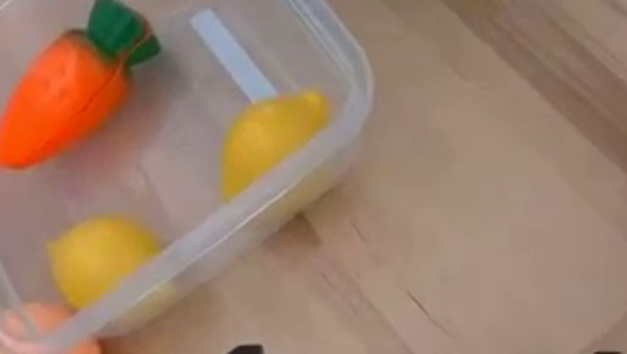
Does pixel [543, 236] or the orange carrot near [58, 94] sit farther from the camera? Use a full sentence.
In this photo, of pixel [543, 236] and the orange carrot near [58, 94], the more distant one is the orange carrot near [58, 94].

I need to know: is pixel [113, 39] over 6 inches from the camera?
Yes

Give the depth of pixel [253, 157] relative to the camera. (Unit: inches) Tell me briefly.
The range from the camera to pixel [253, 157] is 10.7 inches.

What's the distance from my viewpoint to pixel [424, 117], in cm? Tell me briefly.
Pixel [424, 117] is at a depth of 30.5 centimeters.

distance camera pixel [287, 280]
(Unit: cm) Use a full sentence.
From where the picture was taken, pixel [287, 280] is about 29.5 centimeters away.

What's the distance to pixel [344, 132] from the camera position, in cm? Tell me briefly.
Along the camera's viewing axis, pixel [344, 132] is 23.6 centimeters out.

